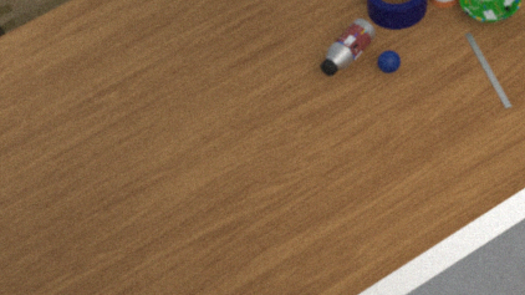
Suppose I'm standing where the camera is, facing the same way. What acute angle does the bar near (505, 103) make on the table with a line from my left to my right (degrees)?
Around 78°
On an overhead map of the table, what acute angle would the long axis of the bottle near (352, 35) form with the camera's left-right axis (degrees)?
Around 49°
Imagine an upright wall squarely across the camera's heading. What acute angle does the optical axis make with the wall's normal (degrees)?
Around 54°
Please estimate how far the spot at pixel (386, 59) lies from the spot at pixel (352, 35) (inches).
Around 3 inches
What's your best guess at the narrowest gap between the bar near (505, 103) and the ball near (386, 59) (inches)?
Around 5 inches
